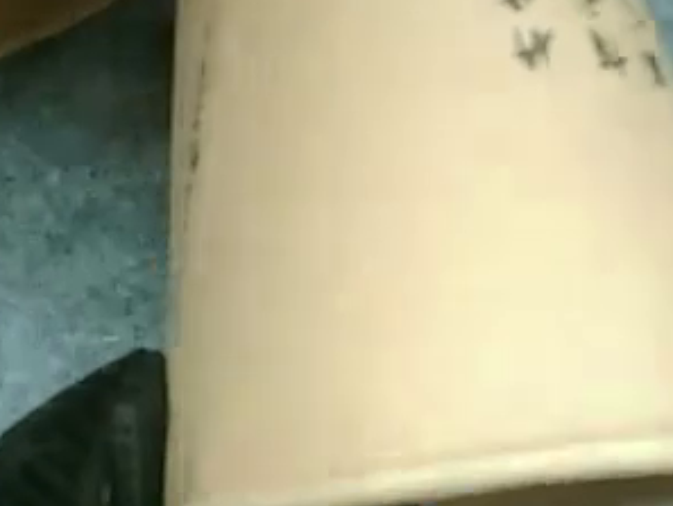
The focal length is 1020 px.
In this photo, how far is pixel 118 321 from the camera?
0.596 ft

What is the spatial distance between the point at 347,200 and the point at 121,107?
9.2cm

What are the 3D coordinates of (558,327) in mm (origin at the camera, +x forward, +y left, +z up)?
(91, -19, -6)

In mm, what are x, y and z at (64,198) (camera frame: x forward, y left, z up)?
(179, 49, 10)

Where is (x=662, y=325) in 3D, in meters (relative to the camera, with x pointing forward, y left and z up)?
(0.094, -0.029, -0.006)

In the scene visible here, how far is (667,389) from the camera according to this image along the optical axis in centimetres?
9.1

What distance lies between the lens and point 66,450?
0.360 ft

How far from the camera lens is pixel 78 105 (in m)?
0.178

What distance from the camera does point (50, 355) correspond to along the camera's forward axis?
0.181m

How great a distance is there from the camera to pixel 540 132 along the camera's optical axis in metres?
0.101

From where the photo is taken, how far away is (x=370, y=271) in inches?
3.75

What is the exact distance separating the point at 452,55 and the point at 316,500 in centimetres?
4.6

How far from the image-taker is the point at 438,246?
0.095m

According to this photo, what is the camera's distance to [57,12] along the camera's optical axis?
170mm

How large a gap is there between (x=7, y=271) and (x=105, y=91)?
0.037 metres
